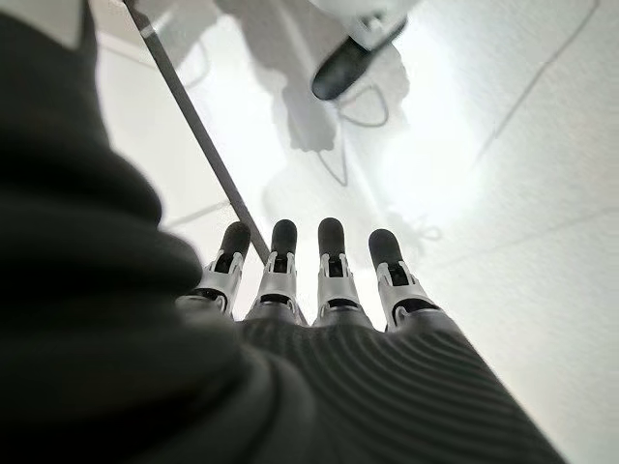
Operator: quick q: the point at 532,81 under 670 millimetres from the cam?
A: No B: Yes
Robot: B
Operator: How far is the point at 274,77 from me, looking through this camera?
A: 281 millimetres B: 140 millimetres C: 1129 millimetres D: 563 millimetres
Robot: D
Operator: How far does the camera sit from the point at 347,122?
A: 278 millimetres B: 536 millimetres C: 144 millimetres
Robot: B
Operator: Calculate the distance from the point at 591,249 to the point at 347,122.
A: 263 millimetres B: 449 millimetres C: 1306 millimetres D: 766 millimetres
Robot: B
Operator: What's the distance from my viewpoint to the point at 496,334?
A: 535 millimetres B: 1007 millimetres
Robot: A
